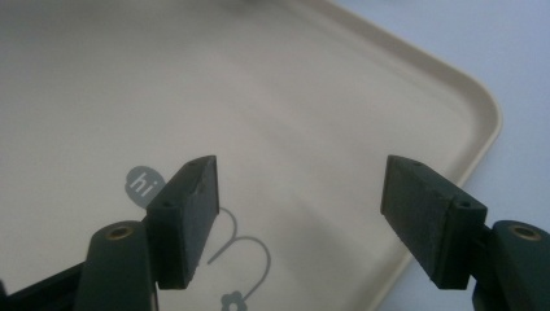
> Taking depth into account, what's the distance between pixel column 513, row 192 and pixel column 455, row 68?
about 8.8 centimetres
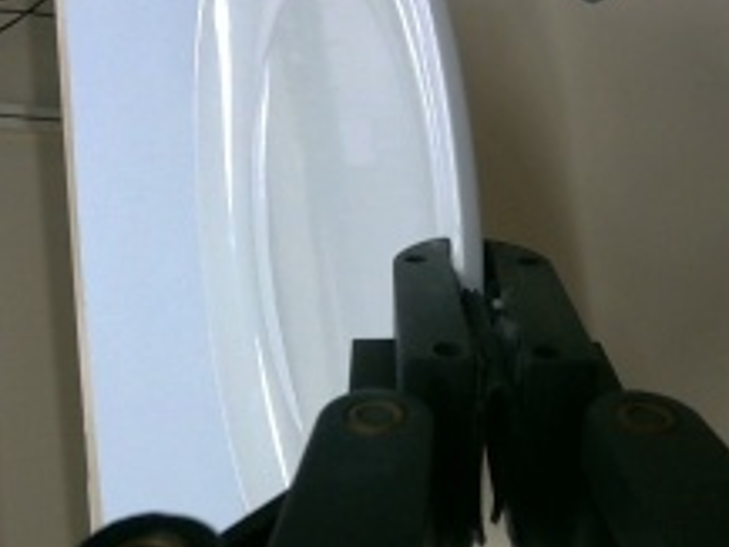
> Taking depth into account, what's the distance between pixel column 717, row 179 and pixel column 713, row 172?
about 0.2 centimetres
